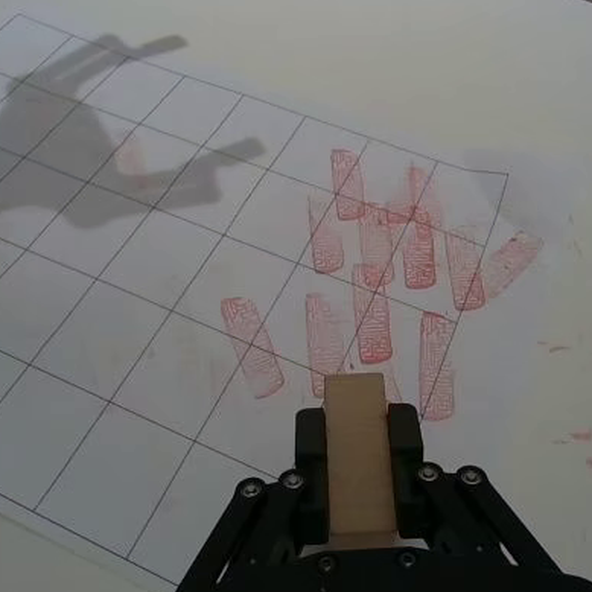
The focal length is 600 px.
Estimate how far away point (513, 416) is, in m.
0.200
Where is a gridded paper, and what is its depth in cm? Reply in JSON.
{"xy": [124, 254], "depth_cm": 22.7}
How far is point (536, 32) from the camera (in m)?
0.303
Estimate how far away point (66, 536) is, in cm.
17.7
